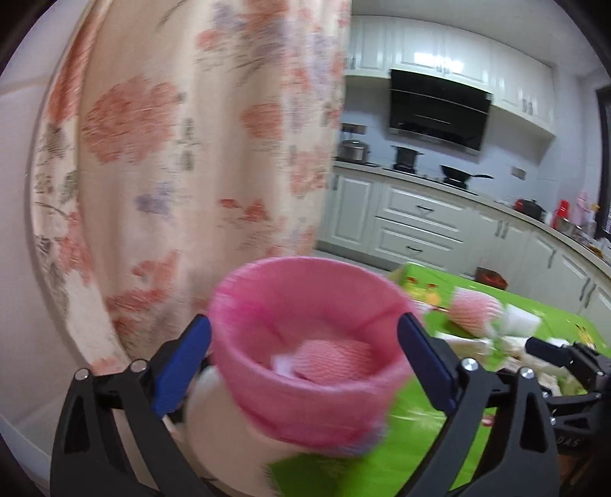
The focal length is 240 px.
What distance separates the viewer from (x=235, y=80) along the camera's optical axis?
28.0cm

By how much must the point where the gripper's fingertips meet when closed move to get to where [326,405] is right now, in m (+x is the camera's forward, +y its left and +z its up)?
(0.022, -0.017, -0.082)

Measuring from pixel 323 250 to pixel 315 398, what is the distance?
76.43 inches

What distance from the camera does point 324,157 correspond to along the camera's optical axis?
62.5 cm

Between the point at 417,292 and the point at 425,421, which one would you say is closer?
the point at 425,421

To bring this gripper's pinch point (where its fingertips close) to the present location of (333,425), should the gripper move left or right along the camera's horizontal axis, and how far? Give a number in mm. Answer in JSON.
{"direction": "right", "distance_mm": 26}

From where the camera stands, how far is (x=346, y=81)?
1.780 m

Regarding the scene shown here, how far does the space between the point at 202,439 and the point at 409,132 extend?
7.944 ft

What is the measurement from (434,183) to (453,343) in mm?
1546

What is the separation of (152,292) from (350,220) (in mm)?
1751

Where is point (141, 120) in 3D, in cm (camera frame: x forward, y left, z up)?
(16.2, 15.9, 12.8)

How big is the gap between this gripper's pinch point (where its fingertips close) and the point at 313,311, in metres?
0.268

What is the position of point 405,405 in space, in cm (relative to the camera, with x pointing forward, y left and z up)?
(20.7, -11.5, -17.4)

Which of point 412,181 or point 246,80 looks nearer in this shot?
point 246,80

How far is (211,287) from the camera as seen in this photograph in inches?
15.07

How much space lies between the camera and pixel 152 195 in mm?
201

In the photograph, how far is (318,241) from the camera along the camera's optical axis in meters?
2.064

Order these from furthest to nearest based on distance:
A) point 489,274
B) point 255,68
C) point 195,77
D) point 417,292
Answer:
point 489,274 → point 417,292 → point 255,68 → point 195,77

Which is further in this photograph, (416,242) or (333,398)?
(416,242)

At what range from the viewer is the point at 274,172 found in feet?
1.259

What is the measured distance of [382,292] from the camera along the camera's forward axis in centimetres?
31.2

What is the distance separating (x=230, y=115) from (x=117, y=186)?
20.8 cm

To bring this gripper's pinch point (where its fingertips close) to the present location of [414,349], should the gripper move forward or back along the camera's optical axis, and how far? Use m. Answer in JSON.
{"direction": "back", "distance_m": 0.040}

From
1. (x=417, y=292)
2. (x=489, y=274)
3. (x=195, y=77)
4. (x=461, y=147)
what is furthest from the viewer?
(x=461, y=147)

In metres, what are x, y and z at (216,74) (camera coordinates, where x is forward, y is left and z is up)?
(0.246, 0.124, 0.251)

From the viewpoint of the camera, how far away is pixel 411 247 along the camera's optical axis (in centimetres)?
169.5

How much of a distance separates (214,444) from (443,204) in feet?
5.946
